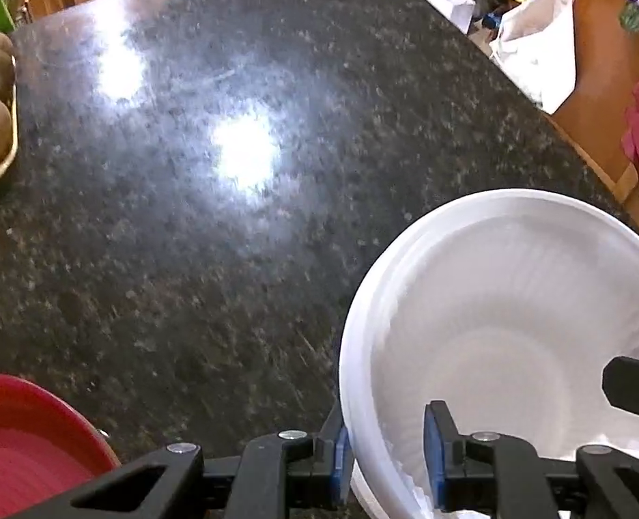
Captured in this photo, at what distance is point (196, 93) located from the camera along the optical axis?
1.363ft

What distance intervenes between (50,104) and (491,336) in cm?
42.7

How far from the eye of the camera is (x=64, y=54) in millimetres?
454

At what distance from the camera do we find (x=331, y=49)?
0.458m

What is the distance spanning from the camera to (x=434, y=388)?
7.03 inches

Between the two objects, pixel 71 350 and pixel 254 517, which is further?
pixel 71 350

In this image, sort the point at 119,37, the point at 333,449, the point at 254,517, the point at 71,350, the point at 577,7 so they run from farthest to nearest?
the point at 577,7
the point at 119,37
the point at 71,350
the point at 333,449
the point at 254,517

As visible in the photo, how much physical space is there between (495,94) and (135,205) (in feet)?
1.069

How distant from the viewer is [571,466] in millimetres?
88

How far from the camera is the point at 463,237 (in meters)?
0.161

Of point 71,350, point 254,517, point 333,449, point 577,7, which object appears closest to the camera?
point 254,517

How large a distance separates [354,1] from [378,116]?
0.203m

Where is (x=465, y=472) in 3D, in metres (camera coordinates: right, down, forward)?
(0.029, 0.043, 0.094)

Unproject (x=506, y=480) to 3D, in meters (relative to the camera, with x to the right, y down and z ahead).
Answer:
(0.031, 0.038, 0.077)

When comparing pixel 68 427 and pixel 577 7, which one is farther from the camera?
pixel 577 7

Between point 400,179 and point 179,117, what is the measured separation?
18.8 cm

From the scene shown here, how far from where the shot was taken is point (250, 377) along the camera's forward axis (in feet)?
0.931

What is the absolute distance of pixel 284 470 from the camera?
0.088 metres

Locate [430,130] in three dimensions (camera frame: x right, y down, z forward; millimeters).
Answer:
(88, -106, 400)

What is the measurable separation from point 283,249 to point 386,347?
0.646 feet

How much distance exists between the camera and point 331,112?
0.406 metres

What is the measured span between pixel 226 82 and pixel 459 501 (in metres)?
0.404

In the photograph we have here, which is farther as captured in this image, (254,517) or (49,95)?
(49,95)
